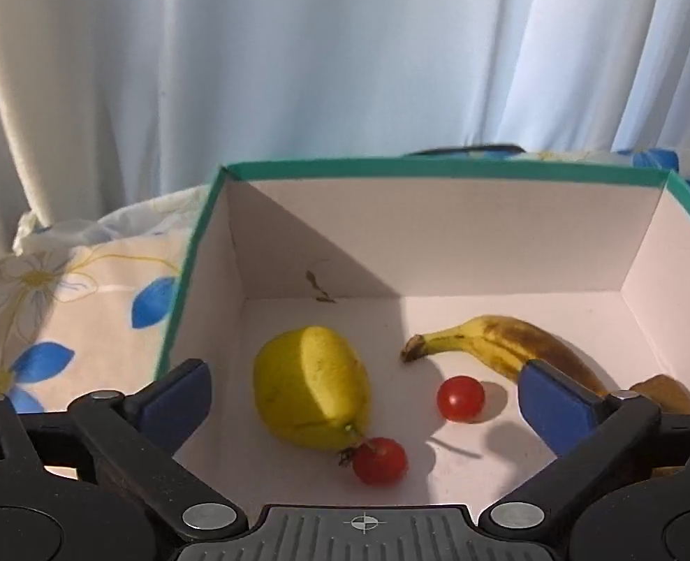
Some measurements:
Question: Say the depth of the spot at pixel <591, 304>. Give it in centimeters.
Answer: about 35.4 centimeters

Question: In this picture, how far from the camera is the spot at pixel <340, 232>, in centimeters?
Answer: about 32.1 centimeters

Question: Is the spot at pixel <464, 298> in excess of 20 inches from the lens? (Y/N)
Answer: N

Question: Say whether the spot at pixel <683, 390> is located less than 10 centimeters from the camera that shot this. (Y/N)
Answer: N

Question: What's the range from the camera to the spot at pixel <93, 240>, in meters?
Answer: about 0.405 meters

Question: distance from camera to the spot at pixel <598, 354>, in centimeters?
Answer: about 32.1 centimeters

